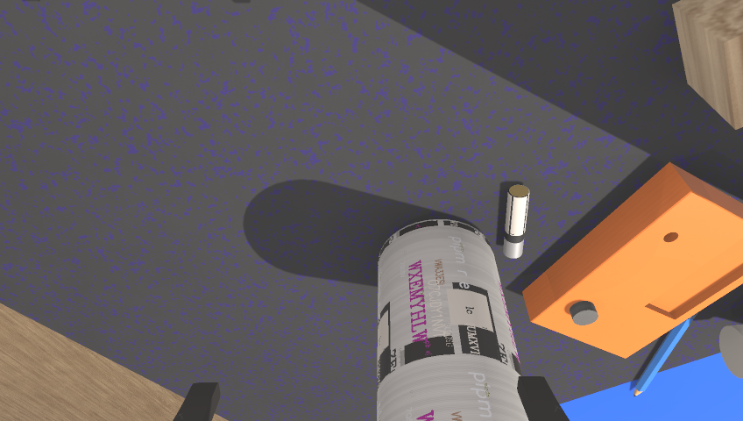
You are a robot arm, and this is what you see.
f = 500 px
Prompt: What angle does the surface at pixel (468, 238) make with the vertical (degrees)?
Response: 0°

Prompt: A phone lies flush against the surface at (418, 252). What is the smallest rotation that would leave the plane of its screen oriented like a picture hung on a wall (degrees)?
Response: 0°

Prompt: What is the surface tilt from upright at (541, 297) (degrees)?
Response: 0°

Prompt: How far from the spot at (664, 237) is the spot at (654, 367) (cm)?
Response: 15 cm

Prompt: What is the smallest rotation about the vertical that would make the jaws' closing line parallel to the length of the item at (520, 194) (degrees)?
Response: 84°

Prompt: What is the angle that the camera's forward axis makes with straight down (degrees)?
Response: 40°

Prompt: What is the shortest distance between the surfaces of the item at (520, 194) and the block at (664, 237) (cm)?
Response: 3 cm

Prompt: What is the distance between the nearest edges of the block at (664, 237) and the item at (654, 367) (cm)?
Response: 2 cm

